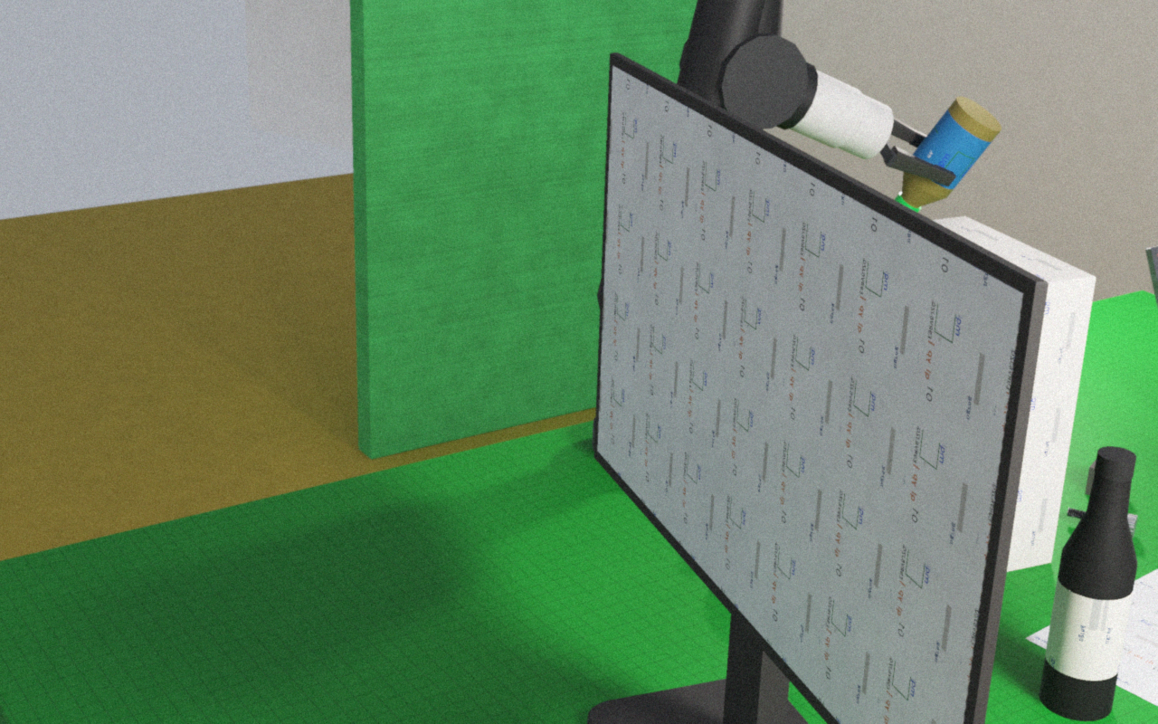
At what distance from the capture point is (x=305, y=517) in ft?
5.482

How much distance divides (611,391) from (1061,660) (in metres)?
0.437

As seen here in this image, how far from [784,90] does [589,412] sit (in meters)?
2.569

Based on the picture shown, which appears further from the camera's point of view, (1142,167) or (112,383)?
(1142,167)

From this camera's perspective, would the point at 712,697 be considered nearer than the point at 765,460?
No

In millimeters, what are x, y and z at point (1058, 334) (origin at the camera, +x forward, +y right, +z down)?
(1527, 442, -25)

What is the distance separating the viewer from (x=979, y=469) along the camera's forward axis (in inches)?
36.01

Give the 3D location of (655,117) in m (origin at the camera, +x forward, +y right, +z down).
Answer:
(1.287, 0.059, -0.190)

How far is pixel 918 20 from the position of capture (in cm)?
497.5

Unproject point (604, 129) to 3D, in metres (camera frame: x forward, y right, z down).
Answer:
(3.970, 0.062, -0.556)

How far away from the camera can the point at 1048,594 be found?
1574 mm

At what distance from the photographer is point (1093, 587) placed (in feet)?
4.370

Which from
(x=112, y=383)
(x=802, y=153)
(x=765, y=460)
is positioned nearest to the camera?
(x=802, y=153)

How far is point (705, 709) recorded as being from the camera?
135.8 centimetres

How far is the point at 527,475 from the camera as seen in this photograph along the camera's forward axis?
5.828 ft

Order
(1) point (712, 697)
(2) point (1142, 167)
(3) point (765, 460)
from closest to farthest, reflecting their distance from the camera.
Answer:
(3) point (765, 460) → (1) point (712, 697) → (2) point (1142, 167)

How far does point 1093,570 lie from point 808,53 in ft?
13.358

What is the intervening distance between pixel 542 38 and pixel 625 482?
250.6 cm

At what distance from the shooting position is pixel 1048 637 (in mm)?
1385

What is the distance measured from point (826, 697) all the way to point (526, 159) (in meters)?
2.859

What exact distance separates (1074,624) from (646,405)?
1.284 ft

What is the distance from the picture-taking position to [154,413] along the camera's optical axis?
412.9cm

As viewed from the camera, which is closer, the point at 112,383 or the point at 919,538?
the point at 919,538
